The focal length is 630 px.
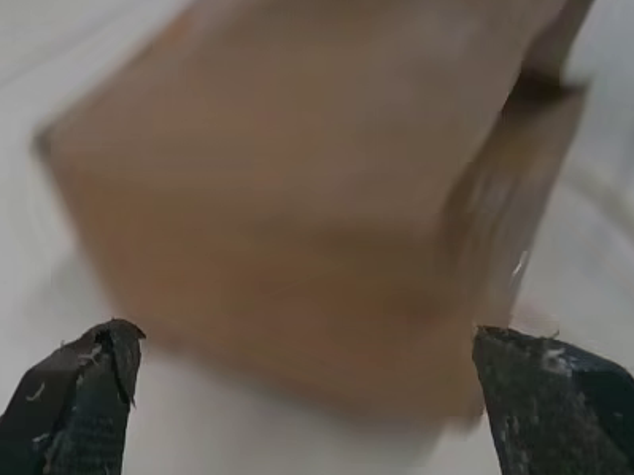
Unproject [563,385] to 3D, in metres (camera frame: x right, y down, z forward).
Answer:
(0.029, 0.018, 0.077)

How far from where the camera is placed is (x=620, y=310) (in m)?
0.276

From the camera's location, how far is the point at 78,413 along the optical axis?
6.8 centimetres

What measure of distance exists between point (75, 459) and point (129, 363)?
29mm

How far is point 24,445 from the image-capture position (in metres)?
0.062

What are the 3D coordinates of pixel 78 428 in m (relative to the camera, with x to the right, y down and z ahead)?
(-0.027, 0.022, 0.067)

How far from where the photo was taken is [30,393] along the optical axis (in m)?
0.071

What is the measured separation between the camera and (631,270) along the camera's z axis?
0.290 m

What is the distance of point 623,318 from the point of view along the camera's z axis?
0.273m

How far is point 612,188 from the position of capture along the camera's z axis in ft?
1.059

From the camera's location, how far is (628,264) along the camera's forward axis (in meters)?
0.292

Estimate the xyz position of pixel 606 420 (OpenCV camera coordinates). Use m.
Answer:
(0.032, 0.020, 0.070)

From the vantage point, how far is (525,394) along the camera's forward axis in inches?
3.37
